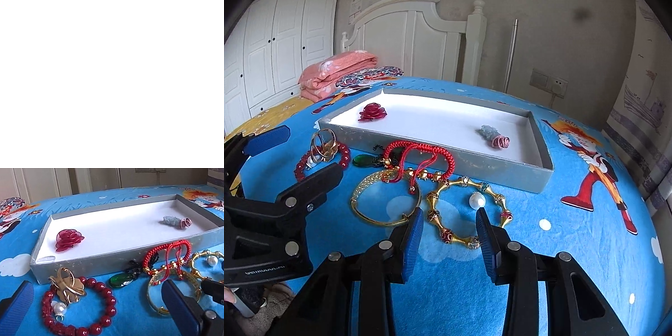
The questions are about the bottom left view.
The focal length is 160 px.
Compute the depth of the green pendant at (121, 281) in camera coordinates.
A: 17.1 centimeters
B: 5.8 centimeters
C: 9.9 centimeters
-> A: 17.1 centimeters
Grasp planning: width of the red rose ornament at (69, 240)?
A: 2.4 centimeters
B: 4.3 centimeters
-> B: 4.3 centimeters
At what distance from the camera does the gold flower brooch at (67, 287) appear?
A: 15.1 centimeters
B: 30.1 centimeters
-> A: 15.1 centimeters
